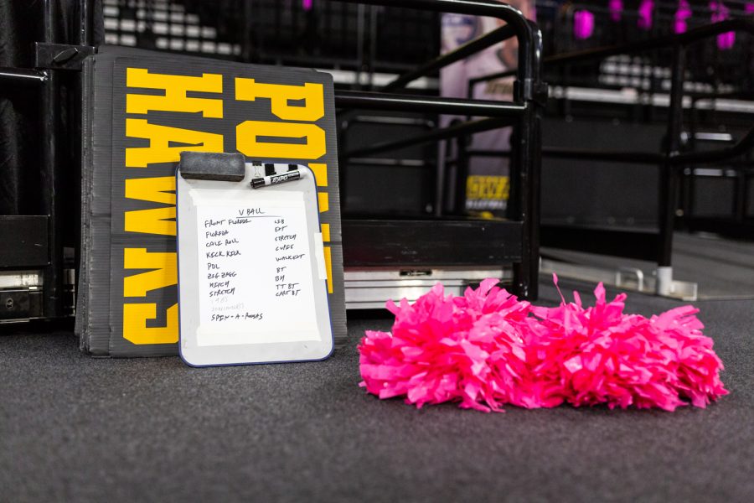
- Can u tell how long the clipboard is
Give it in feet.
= 1.1
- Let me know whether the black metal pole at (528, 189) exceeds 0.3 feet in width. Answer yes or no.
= No
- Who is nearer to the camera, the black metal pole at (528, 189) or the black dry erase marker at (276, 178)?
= black dry erase marker
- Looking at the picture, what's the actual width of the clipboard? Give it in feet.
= 0.8
